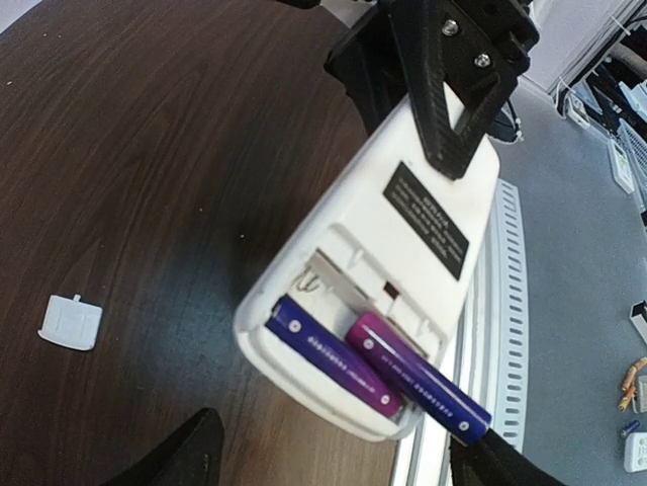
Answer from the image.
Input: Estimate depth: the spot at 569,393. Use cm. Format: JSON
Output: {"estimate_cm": 27.8}
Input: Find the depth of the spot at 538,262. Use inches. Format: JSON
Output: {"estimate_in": 13.2}
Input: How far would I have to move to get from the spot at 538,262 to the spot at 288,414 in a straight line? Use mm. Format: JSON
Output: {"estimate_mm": 305}
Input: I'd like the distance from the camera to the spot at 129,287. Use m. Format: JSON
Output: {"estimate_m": 0.225}
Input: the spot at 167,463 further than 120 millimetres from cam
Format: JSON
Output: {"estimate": false}
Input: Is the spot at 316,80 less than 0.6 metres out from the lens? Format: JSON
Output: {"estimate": true}
